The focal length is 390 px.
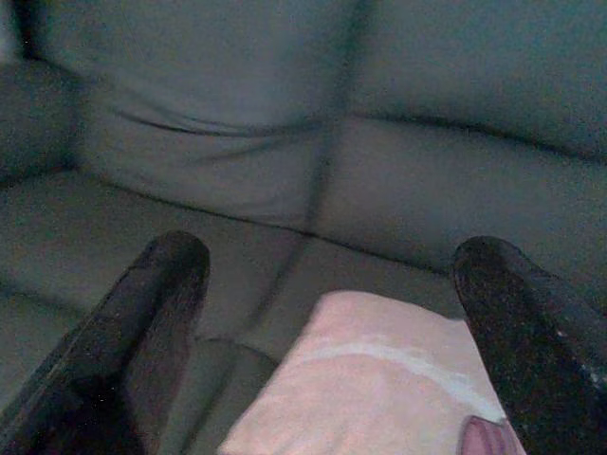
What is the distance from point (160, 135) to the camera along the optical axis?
0.733m

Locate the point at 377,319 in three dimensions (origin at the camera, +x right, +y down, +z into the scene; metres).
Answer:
(0.081, 0.106, 0.438)

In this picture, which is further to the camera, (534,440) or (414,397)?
(414,397)

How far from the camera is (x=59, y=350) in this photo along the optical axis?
0.061 meters

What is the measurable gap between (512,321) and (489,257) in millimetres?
17

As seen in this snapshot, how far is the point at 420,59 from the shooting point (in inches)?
24.26

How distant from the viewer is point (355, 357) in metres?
0.386

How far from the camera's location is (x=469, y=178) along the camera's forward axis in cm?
63.9

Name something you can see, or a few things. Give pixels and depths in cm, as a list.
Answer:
- pillow (378, 388): 35.4 cm

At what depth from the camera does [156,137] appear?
2.422 feet

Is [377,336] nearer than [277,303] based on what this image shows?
Yes

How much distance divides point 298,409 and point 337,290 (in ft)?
0.835

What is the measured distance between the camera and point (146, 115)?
73.3 centimetres

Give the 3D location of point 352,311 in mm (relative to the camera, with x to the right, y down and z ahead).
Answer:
(54, 100, 457)

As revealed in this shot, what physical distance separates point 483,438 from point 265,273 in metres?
0.376

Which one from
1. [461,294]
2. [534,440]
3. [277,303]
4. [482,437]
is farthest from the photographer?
[277,303]

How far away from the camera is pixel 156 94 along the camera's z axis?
2.348ft

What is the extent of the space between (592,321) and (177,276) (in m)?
0.075
